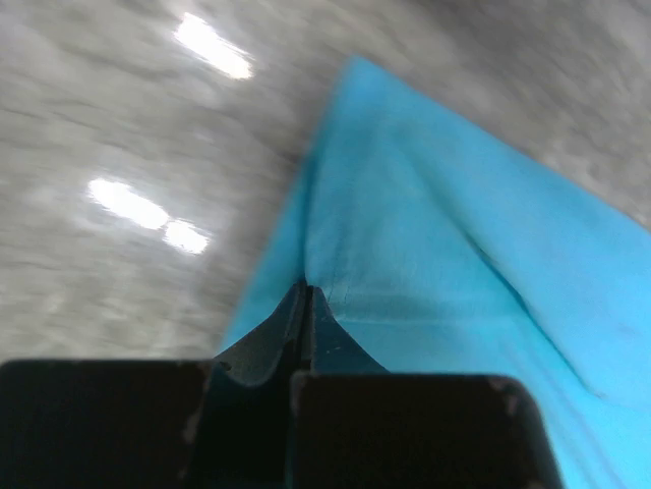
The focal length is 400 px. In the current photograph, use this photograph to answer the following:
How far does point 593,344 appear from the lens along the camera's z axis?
18.1cm

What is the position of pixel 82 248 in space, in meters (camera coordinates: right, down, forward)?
(-0.086, 0.000, 0.140)

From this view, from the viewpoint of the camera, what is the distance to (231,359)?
0.264ft

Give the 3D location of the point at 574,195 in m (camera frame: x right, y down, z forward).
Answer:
(0.099, -0.021, 0.156)

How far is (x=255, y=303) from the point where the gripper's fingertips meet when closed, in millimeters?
22

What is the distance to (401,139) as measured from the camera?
0.138 m

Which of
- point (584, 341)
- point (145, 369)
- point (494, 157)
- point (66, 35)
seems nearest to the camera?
point (145, 369)

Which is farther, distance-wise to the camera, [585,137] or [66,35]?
[585,137]

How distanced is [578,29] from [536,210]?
6.4 centimetres

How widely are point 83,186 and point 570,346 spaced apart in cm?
20.9

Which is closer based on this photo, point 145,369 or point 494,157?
point 145,369

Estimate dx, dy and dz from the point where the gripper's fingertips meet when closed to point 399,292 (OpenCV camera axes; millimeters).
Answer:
(35, 0, 7)

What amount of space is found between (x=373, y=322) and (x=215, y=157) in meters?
0.087

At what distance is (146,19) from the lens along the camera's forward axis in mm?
121

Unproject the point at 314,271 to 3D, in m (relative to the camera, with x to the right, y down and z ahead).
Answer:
(-0.003, 0.009, 0.150)

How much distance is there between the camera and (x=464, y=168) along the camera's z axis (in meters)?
0.143

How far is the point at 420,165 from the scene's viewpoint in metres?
0.141

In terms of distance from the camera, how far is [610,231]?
16.2cm

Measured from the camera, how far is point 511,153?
0.483 feet

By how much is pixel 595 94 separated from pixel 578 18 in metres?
0.027

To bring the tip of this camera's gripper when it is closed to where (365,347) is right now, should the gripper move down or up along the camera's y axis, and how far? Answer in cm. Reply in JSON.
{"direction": "down", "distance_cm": 2.4}

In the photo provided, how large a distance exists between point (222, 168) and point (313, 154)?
0.032m

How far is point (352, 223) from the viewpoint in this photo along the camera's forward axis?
14.6 cm

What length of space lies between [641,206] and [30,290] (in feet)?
0.793

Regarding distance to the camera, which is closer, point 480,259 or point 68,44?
point 68,44

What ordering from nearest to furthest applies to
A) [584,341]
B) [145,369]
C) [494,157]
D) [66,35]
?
1. [145,369]
2. [66,35]
3. [494,157]
4. [584,341]

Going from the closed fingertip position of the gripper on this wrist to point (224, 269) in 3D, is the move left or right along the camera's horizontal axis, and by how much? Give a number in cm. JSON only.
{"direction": "left", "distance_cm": 3.1}
